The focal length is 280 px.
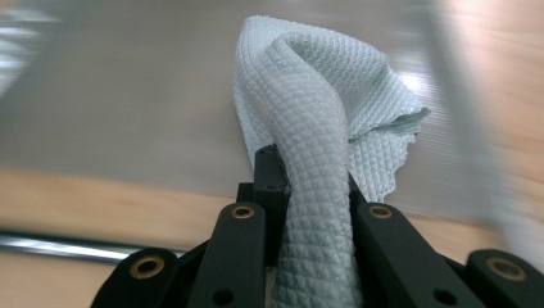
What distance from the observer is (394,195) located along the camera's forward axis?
100 mm

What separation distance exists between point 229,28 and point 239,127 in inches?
3.13

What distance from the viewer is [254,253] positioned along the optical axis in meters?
0.06

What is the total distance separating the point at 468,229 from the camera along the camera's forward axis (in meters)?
0.11

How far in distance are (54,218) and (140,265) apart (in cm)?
7.9

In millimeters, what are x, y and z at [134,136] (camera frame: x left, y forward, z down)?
(64, 131, -9)

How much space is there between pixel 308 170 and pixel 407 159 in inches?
2.33

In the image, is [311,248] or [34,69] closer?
[311,248]

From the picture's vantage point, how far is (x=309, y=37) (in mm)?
97

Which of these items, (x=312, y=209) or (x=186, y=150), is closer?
(x=312, y=209)

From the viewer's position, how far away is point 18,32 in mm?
167

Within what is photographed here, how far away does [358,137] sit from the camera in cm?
10.7

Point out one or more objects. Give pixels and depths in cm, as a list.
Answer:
- low chrome bar (50, 247): 10.4 cm
- pale blue waffle cloth (321, 102): 8.9 cm

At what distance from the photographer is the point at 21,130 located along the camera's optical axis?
13.1 cm

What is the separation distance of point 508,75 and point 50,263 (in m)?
0.24

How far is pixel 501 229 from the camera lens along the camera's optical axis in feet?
0.37

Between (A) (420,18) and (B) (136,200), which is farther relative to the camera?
(A) (420,18)

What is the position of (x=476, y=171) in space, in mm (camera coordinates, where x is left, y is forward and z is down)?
(-94, 126, 7)
